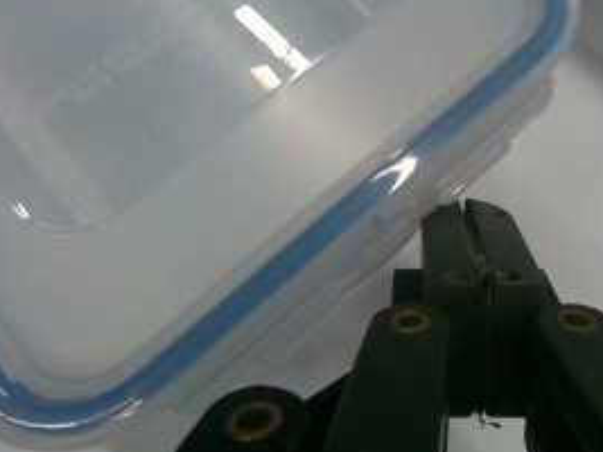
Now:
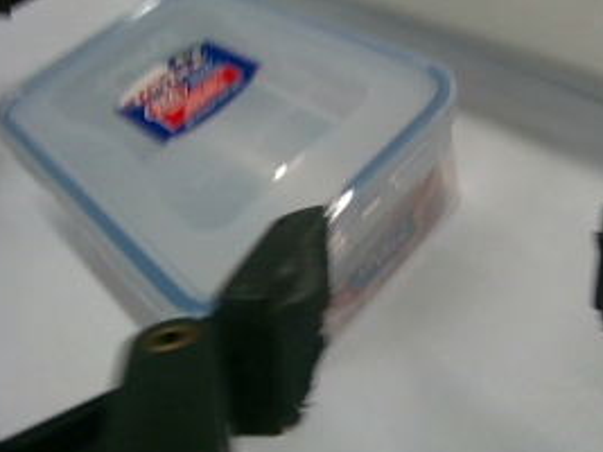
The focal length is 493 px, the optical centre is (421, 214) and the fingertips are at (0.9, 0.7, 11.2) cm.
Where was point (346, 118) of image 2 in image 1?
[388, 13]
